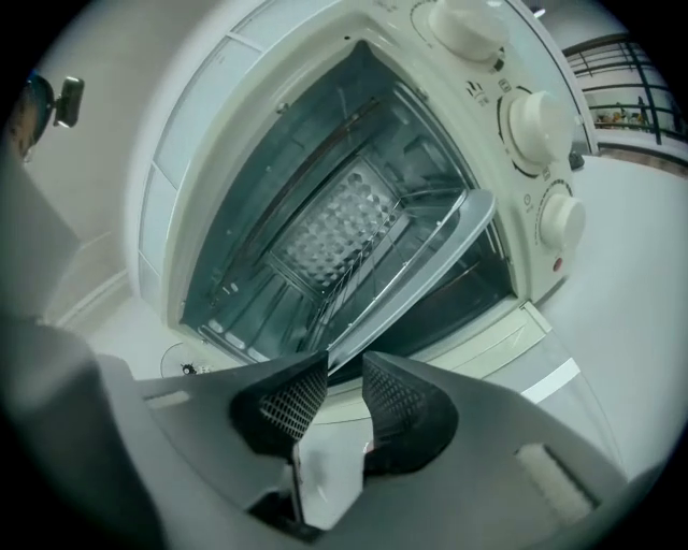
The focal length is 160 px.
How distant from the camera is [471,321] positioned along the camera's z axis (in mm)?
126

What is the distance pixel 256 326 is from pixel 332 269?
0.199 metres

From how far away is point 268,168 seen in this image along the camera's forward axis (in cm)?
9.8

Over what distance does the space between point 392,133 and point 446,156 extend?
0.206ft

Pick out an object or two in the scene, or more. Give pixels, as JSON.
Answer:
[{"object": "wire rack", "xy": [342, 283]}, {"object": "baking tray", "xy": [430, 264]}]

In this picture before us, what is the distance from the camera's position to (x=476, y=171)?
0.213 ft

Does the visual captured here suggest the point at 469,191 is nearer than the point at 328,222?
Yes

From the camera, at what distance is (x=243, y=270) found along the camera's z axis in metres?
0.282

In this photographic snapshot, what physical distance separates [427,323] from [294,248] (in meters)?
0.297

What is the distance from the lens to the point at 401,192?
253mm

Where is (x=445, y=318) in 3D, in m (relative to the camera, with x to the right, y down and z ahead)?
(0.100, 0.047, 0.147)

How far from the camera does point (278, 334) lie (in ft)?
0.863

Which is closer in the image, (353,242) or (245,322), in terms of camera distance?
(245,322)

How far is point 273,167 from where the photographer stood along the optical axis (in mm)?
102

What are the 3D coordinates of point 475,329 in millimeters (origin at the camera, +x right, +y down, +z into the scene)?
(116, 51, 119)

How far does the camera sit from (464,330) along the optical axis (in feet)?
0.414

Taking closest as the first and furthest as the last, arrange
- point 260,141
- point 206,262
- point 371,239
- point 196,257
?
point 260,141 < point 196,257 < point 206,262 < point 371,239
